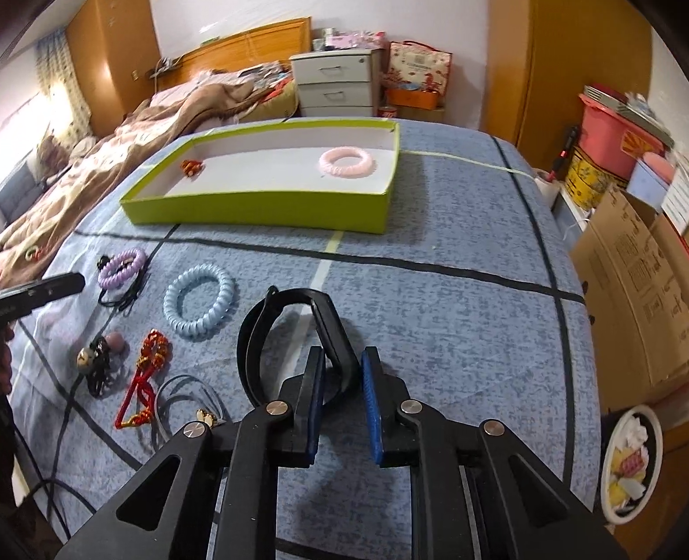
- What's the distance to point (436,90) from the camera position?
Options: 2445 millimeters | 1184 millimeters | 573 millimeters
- 1184 millimeters
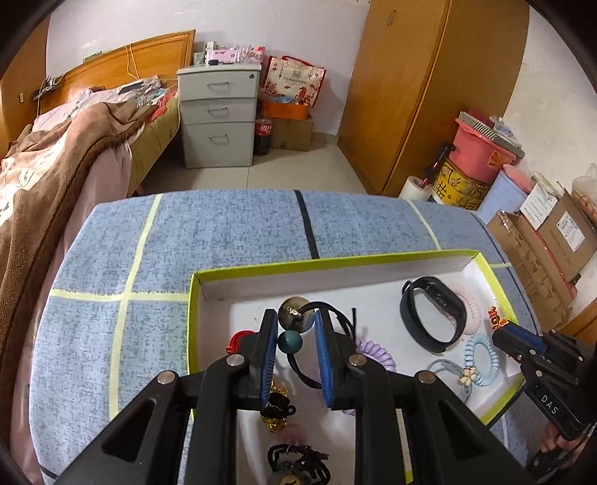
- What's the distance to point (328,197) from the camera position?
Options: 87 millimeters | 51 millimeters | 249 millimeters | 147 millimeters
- 249 millimeters
